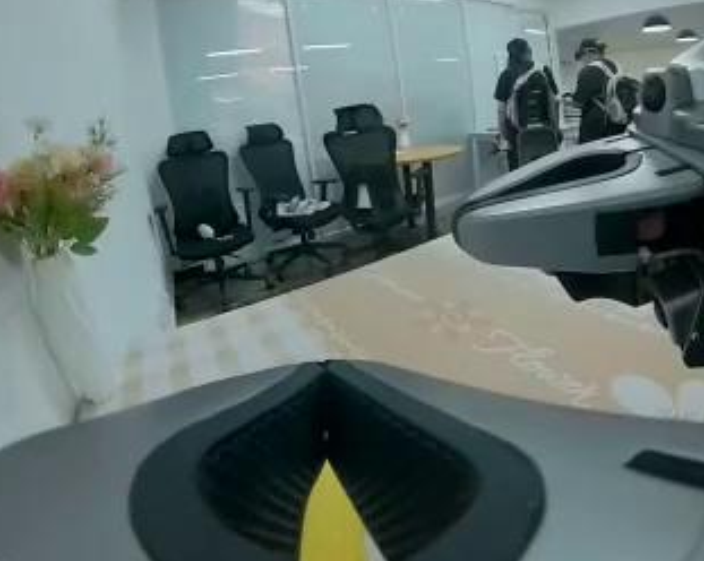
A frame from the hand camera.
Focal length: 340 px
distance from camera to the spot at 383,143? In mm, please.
1939
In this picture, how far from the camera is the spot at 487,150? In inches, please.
142.3
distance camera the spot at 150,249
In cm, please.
163.3
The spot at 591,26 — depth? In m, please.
3.355
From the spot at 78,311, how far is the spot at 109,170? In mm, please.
183
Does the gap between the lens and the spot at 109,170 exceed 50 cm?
Nope.
